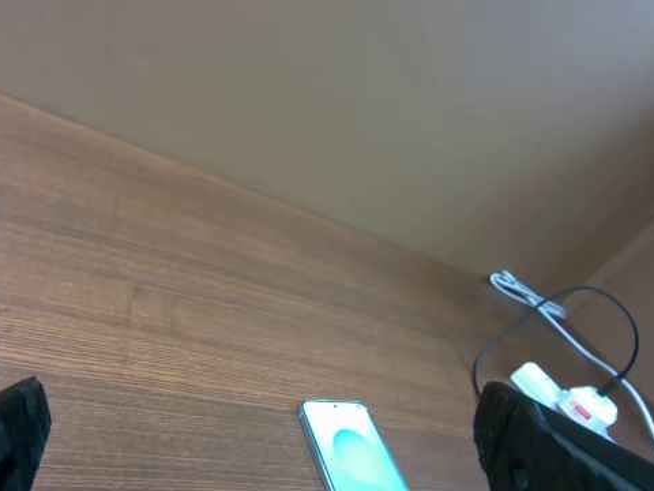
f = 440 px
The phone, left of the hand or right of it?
Right.
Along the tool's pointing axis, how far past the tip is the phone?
5.8 inches.
